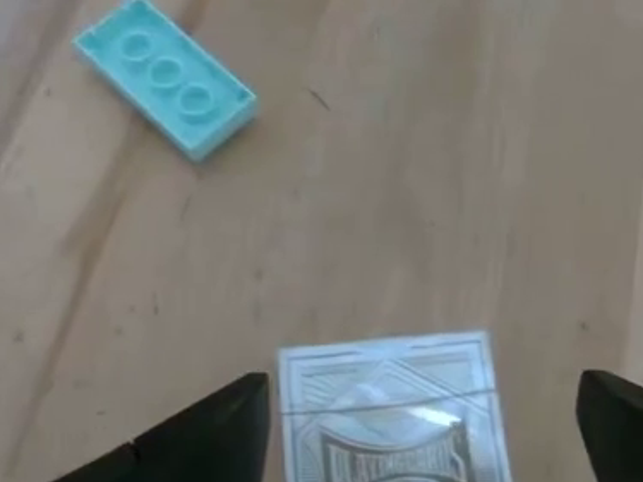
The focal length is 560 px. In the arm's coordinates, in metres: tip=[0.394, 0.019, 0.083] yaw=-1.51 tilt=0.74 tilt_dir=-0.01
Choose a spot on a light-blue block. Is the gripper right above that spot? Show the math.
Light-blue block: pixel (174, 81)
Spot straight below the gripper: (387, 441)
Offset right in the picture ≈ -0.079 m
Offset up in the picture ≈ 0.123 m
Picture right, in the arm's axes = (cos(yaw), sin(yaw)) = (cos(-1.51), sin(-1.51)) = (0.061, -0.998)
Picture up, in the arm's axes = (-sin(yaw), cos(yaw)) = (0.998, 0.061)
Move = offset right × picture right + offset up × picture up = -0.079 × (0.061, -0.998) + 0.123 × (0.998, 0.061) = (0.118, 0.086) m
Goal = tip + move = (0.394, 0.019) + (0.118, 0.086) = (0.512, 0.105) m
Length of the move = √(0.118² + 0.086²) = 0.146 m
Lined up (within 0.02 m)? 0.146 ≥ 0.02, so no
